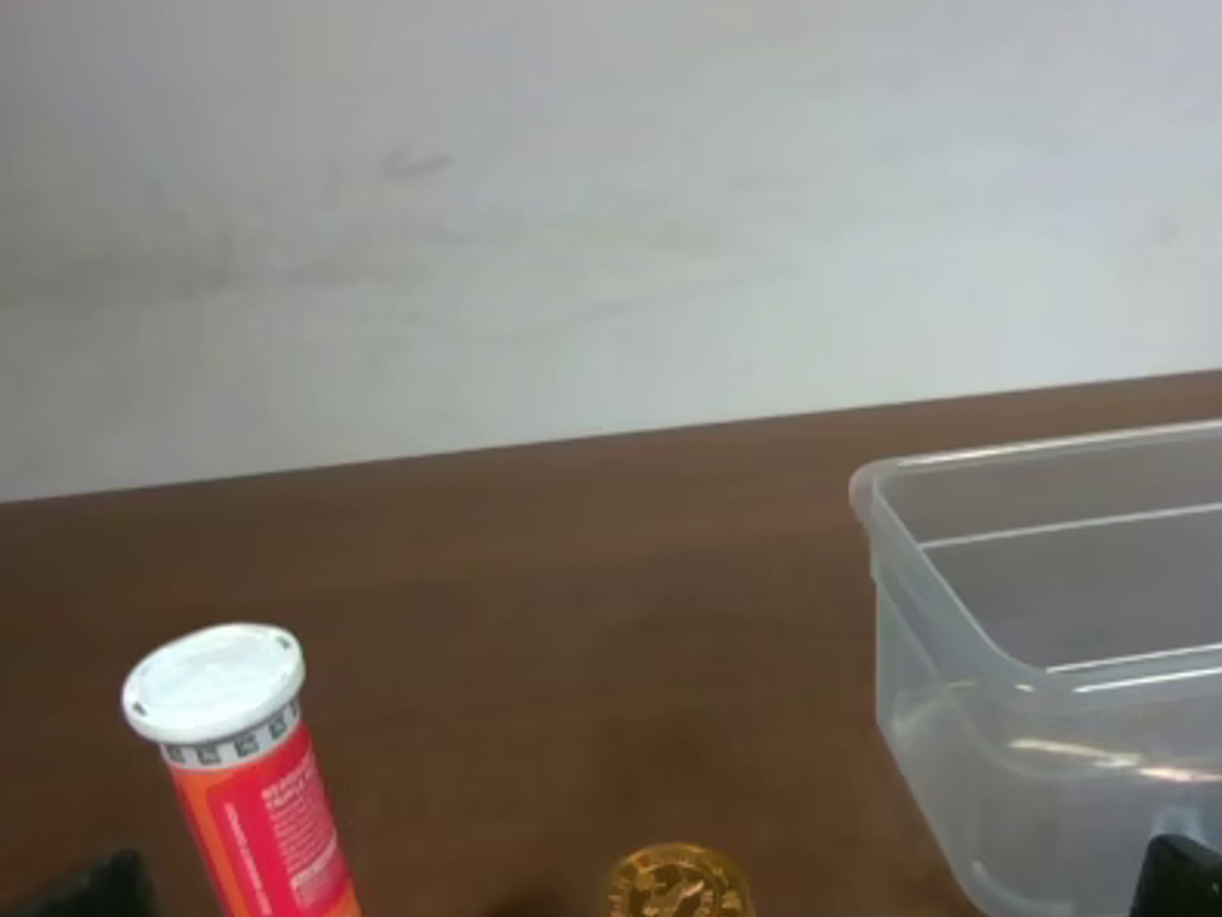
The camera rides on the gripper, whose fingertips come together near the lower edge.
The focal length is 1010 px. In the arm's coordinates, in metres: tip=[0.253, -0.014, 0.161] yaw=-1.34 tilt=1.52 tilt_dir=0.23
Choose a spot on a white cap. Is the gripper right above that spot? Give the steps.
White cap: at (214, 680)
Going straight down, the gripper lands: below the picture
Error right in the picture ≈ -0.088 m
Error up in the picture ≈ 0.093 m
Picture right, in the arm's axes = (cos(yaw), sin(yaw)) = (cos(-1.34), sin(-1.34)) = (0.229, -0.973)
Picture up, in the arm's axes = (-sin(yaw), cos(yaw)) = (0.973, 0.229)
Move = error right × picture right + error up × picture up = -0.088 × (0.229, -0.973) + 0.093 × (0.973, 0.229) = (0.070, 0.107) m
Goal = tip + move = (0.253, -0.014) + (0.070, 0.107) = (0.323, 0.093) m
Distance to move = √(0.070² + 0.107²) = 0.128 m
Lined up (within 0.02 m)? 0.128 ≥ 0.02, so no
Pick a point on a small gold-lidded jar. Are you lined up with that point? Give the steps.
Small gold-lidded jar: at (674, 912)
Going straight down, the gripper lands: below the picture
Error right in the picture ≈ 0.000 m
Error up in the picture ≈ 0.103 m
Picture right, in the arm's axes = (cos(yaw), sin(yaw)) = (cos(-1.34), sin(-1.34)) = (0.229, -0.973)
Picture up, in the arm's axes = (-sin(yaw), cos(yaw)) = (0.973, 0.229)
Move = error right × picture right + error up × picture up = 0.000 × (0.229, -0.973) + 0.103 × (0.973, 0.229) = (0.100, 0.024) m
Goal = tip + move = (0.253, -0.014) + (0.100, 0.024) = (0.353, 0.010) m
Distance to move = √(0.100² + 0.024²) = 0.103 m
Lined up (within 0.02 m)? 0.103 ≥ 0.02, so no
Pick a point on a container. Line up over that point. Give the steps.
Container: at (1217, 677)
Going straight down, the gripper lands: below the picture
Error right in the picture ≈ 0.138 m
Error up in the picture ≈ 0.135 m
Picture right, in the arm's axes = (cos(yaw), sin(yaw)) = (cos(-1.34), sin(-1.34)) = (0.229, -0.973)
Picture up, in the arm's axes = (-sin(yaw), cos(yaw)) = (0.973, 0.229)
Move = error right × picture right + error up × picture up = 0.138 × (0.229, -0.973) + 0.135 × (0.973, 0.229) = (0.163, -0.103) m
Goal = tip + move = (0.253, -0.014) + (0.163, -0.103) = (0.416, -0.117) m
Distance to move = √(0.163² + (-0.103)²) = 0.193 m
Lined up to begin with (within 0.02 m)? 0.193 ≥ 0.02, so no
